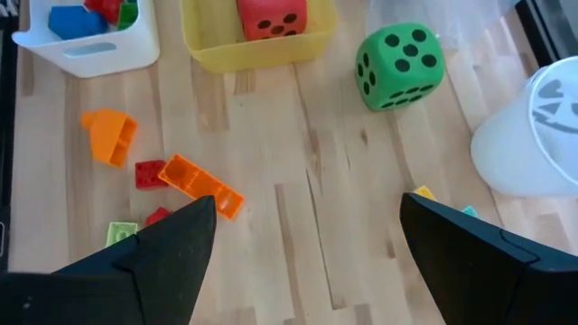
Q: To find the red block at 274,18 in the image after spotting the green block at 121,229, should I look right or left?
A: right
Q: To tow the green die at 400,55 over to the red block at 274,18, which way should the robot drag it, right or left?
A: left
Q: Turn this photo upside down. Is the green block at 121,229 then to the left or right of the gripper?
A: right
